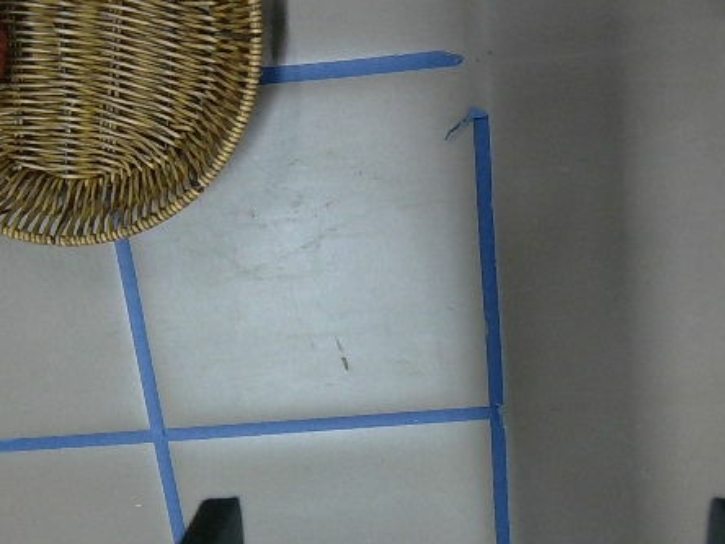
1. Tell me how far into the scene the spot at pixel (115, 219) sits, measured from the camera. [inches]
18.9in from the camera.
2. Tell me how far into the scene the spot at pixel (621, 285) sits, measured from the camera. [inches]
19.6in from the camera.
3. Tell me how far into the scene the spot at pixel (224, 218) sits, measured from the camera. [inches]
19.9in from the camera.
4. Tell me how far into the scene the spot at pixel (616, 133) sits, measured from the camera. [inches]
18.5in from the camera.
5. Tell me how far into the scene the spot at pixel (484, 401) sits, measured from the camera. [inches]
20.9in from the camera.
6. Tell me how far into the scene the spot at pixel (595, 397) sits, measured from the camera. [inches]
20.6in from the camera.
